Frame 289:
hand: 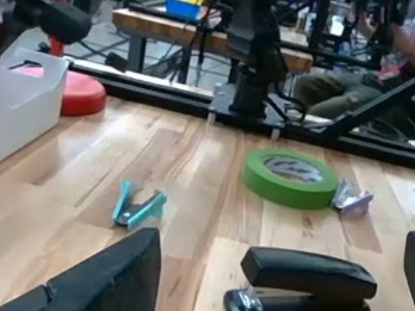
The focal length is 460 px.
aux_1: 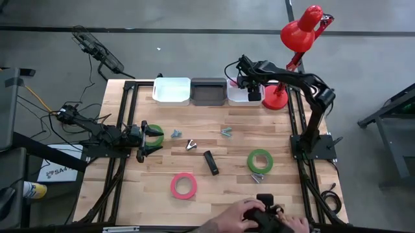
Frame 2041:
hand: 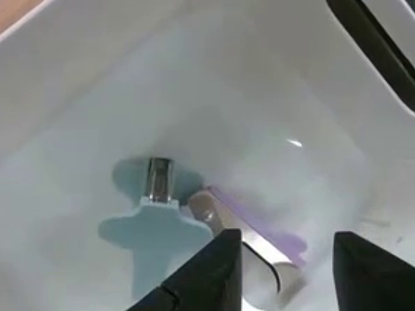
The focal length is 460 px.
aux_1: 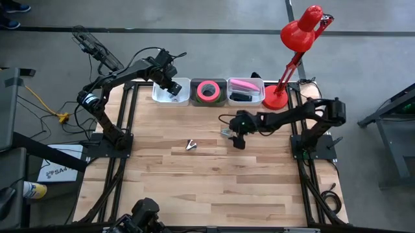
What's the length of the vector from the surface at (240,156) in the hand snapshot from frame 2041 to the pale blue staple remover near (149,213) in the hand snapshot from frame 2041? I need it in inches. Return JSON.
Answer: {"result_in": 2.6}
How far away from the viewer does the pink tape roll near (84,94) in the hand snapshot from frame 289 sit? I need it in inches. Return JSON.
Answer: {"result_in": 26.5}
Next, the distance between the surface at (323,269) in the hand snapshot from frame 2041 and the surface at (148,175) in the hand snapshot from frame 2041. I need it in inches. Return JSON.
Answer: {"result_in": 3.6}
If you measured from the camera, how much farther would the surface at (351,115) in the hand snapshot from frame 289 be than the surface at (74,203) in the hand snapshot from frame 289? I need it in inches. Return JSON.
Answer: {"result_in": 11.8}
